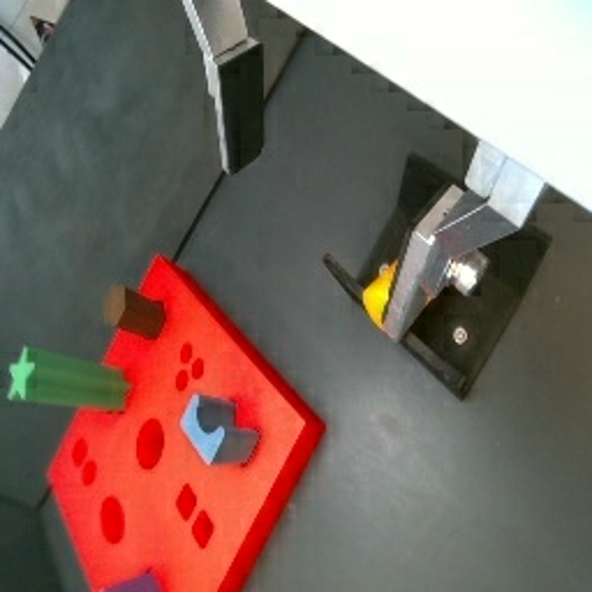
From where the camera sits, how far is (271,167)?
42.4 cm

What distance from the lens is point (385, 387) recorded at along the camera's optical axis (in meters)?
0.32

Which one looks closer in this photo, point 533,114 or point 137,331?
point 533,114

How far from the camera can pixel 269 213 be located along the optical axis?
412mm

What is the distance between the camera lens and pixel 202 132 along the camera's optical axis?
0.43m

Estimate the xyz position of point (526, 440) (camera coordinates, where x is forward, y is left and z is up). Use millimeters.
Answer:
(264, -175, -79)

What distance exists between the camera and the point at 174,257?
459 mm

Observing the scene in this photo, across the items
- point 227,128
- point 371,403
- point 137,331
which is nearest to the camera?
point 227,128

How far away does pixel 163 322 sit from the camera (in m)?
0.38

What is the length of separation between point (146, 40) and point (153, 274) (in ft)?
0.65

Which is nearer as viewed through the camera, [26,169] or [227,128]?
[227,128]

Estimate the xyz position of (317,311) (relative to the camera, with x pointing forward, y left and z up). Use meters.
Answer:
(0.361, -0.029, -0.009)

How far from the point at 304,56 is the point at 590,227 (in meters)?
0.32

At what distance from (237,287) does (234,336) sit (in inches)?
2.64

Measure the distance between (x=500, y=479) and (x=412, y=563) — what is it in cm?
8.2

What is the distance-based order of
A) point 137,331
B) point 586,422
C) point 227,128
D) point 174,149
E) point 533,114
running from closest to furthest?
point 533,114 → point 227,128 → point 586,422 → point 137,331 → point 174,149

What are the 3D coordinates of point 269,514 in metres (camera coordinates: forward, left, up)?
(0.312, 0.017, -0.140)

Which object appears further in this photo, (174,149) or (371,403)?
(174,149)

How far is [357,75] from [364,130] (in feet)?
0.18

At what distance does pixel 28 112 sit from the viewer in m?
0.39

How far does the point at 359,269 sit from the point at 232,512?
0.20m

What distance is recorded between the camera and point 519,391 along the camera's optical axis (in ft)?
0.89

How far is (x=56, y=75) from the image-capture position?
1.283ft
